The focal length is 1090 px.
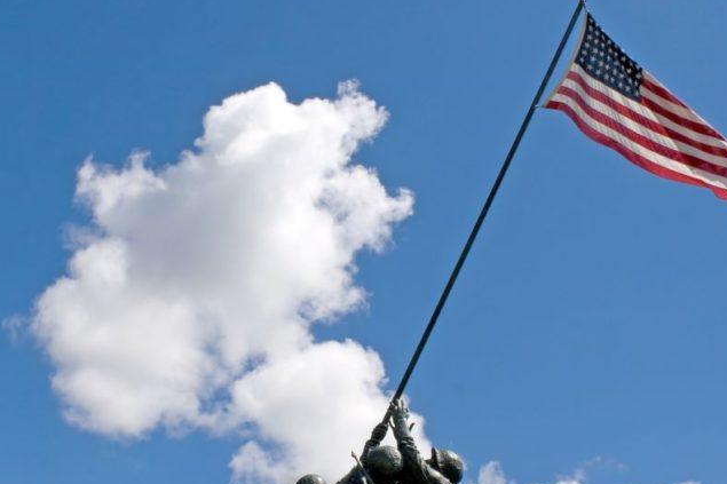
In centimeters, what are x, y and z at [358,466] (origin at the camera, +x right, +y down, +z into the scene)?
(-5, 280, 1357)

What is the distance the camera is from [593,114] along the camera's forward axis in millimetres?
15230

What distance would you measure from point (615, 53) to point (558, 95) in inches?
42.4

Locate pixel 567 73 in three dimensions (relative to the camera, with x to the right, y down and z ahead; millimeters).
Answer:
(2828, -2339, 15510)

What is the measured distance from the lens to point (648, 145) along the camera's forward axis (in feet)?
49.7

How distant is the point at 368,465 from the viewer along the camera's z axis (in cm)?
1359

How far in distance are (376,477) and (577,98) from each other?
5.91 meters

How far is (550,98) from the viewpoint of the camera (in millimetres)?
15428

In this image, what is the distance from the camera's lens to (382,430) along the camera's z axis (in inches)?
560

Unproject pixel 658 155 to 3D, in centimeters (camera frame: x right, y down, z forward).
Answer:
(399, -117, 1513)

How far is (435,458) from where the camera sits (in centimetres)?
1400

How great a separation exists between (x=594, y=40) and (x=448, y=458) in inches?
247

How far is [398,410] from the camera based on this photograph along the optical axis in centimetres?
1426

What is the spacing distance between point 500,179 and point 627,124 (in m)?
1.86

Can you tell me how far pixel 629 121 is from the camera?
50.0 ft

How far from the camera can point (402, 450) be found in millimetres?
13827
